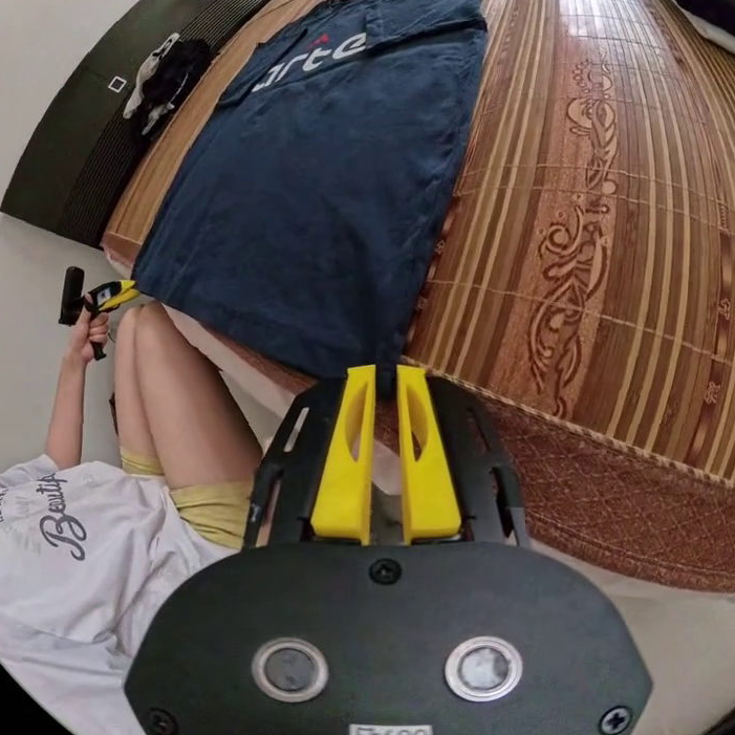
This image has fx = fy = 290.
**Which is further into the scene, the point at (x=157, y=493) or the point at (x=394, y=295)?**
point at (x=157, y=493)

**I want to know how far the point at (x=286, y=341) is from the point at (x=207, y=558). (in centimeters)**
38.1

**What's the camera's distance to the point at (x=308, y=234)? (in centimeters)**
29.4

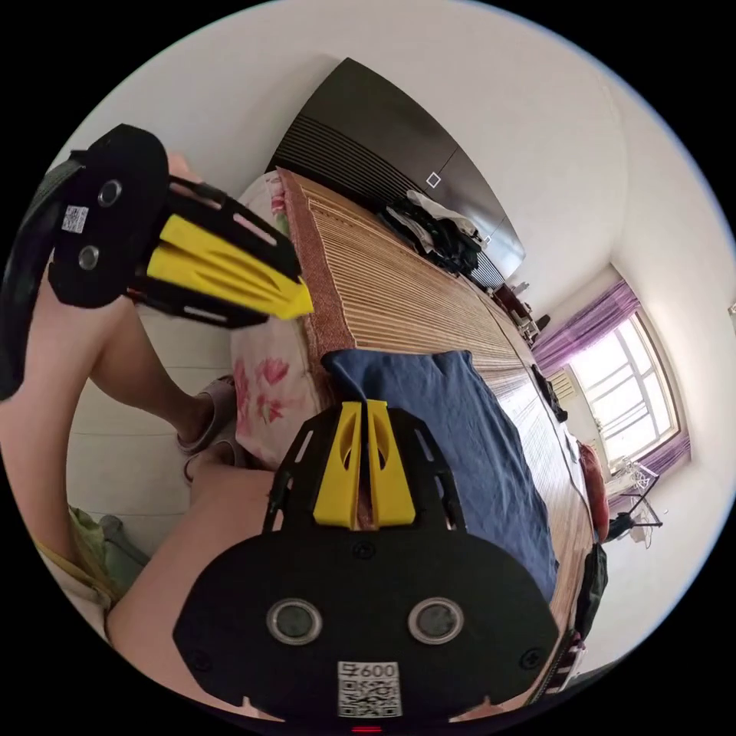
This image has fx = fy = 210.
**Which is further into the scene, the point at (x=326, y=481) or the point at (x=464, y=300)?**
point at (x=464, y=300)

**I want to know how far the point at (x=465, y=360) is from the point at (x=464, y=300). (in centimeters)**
52.2

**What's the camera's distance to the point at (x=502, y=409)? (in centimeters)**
51.7

